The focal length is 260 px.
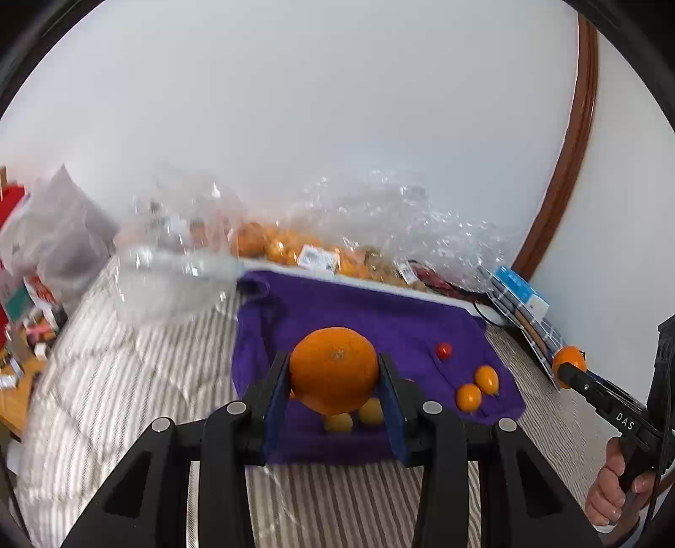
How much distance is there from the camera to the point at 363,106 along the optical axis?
35.6cm

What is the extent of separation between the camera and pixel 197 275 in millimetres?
246

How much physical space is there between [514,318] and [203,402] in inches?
20.62

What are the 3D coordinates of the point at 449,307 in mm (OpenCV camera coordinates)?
(184, 23, 385)

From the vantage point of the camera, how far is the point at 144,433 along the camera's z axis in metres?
0.057

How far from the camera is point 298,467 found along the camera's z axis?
0.172 meters

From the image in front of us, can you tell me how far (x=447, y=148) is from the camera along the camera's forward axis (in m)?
0.428

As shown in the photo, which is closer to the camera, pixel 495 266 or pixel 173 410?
pixel 173 410

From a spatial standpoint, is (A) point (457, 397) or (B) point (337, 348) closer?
(B) point (337, 348)

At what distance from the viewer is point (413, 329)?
1.164 ft

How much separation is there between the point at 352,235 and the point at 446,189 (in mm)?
243

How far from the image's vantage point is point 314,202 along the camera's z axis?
0.427 metres

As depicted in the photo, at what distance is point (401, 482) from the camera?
179 mm

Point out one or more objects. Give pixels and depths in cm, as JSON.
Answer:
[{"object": "small red fruit", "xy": [443, 350], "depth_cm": 31.4}, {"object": "purple towel", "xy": [359, 312], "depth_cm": 34.6}]

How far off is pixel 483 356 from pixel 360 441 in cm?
25.5

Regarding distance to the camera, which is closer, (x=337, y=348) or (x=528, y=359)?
(x=337, y=348)

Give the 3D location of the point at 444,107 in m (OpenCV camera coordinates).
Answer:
(0.213, -0.358, 0.373)

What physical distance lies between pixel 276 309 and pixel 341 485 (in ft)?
0.653
